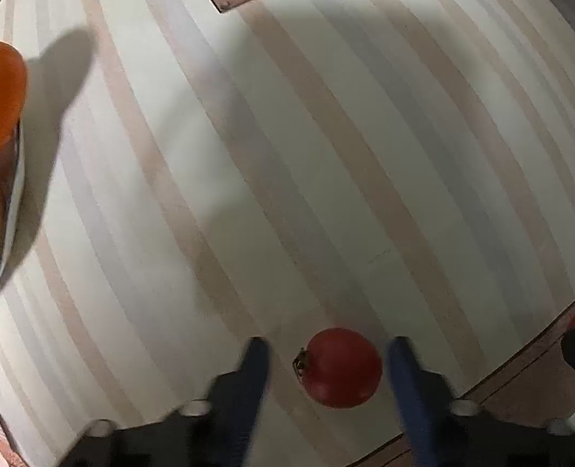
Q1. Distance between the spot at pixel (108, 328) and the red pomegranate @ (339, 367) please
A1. Estimated: 0.113 metres.

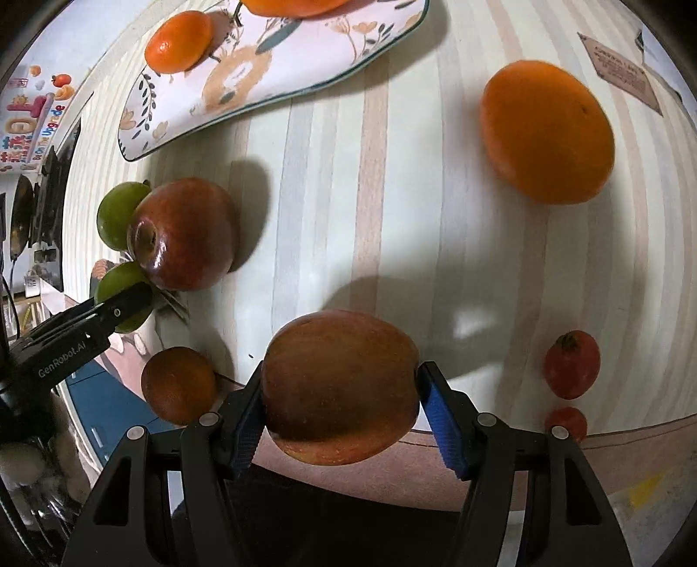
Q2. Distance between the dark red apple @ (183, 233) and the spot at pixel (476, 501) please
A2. Estimated: 0.142 metres.

